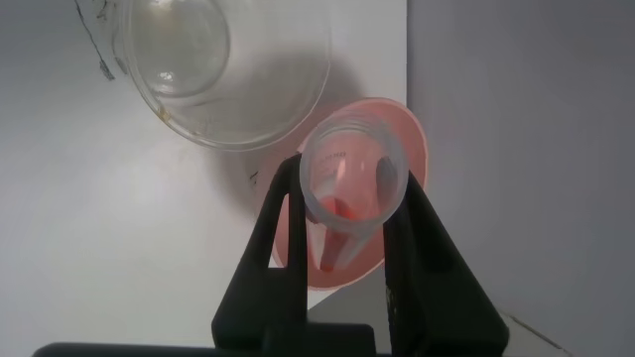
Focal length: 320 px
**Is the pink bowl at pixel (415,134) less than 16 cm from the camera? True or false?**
False.

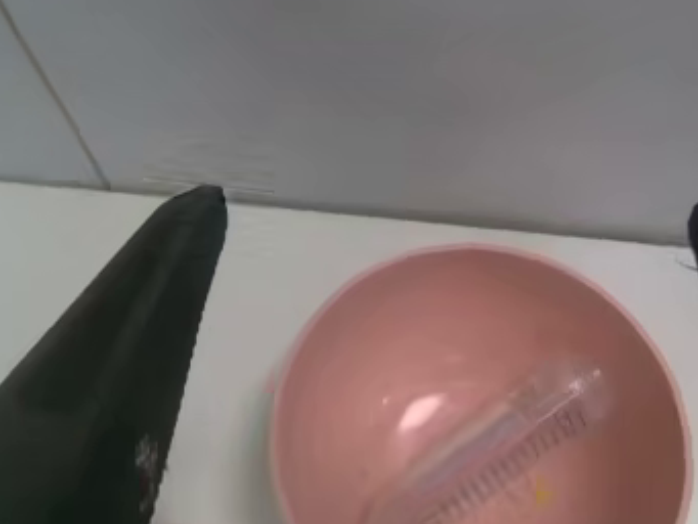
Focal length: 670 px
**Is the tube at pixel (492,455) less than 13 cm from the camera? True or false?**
False.

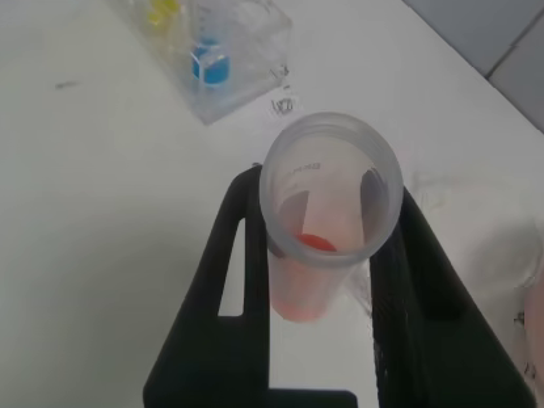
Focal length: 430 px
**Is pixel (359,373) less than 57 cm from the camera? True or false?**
True.

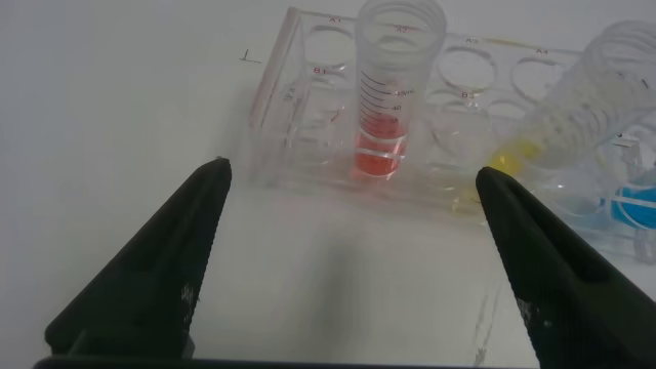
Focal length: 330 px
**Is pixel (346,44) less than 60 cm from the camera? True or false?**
True.

